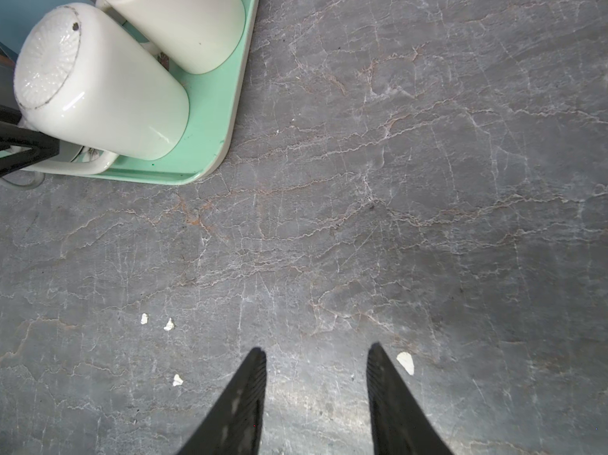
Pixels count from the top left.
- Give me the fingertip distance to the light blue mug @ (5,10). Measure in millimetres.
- Estimated at 339 millimetres.
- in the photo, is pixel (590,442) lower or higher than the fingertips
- In the photo, pixel (590,442) appears lower than the fingertips.
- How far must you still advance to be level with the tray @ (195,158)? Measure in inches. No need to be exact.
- Approximately 7 inches.
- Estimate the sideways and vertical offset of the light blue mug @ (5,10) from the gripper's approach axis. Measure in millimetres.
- Move the gripper 245 millimetres left and 126 millimetres up.
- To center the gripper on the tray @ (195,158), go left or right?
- Left!
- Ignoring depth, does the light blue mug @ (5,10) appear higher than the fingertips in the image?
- Yes.
